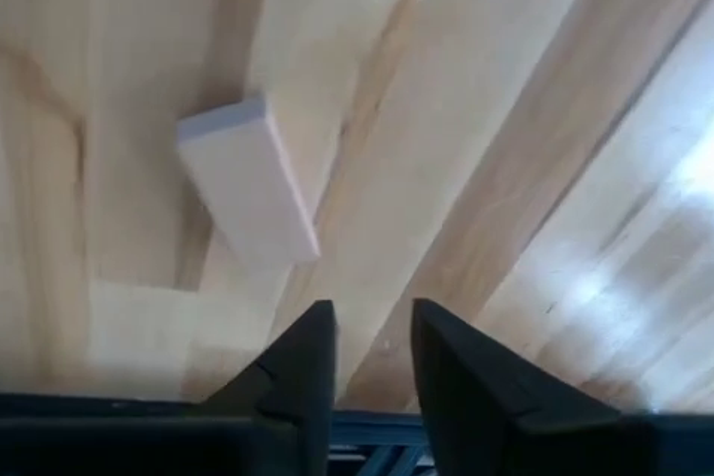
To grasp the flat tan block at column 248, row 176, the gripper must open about 3.6 centimeters.
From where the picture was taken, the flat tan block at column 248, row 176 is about 18.0 centimeters away.
